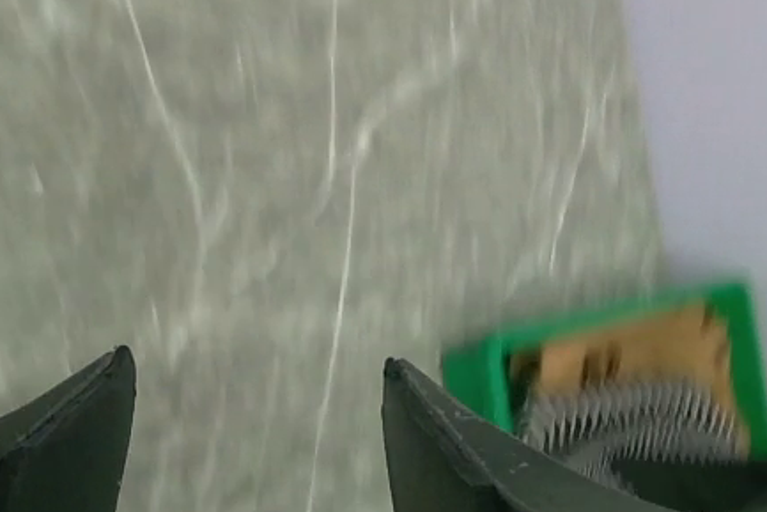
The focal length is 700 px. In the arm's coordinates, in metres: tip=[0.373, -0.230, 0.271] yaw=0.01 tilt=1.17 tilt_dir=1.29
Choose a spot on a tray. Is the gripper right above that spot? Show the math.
Tray: pixel (473, 372)
Where the gripper would land: (7, 400)
Offset right in the picture ≈ 0.294 m
Offset up in the picture ≈ 0.026 m
Picture right, in the arm's axes = (cos(yaw), sin(yaw)) = (cos(0.01), sin(0.01)) = (1.000, 0.010)
Picture up, in the arm's axes = (-sin(yaw), cos(yaw)) = (-0.010, 1.000)
Move = offset right · picture right + offset up · picture up = 0.294 · (1.000, 0.010) + 0.026 · (-0.010, 1.000) = (0.294, 0.029) m
New position = tip + move = (0.373, -0.230) + (0.294, 0.029) = (0.667, -0.201) m
Distance to move = √(0.294² + 0.029²) = 0.295 m
Lined up (within 0.02 m)? 0.295 ≥ 0.02, so no
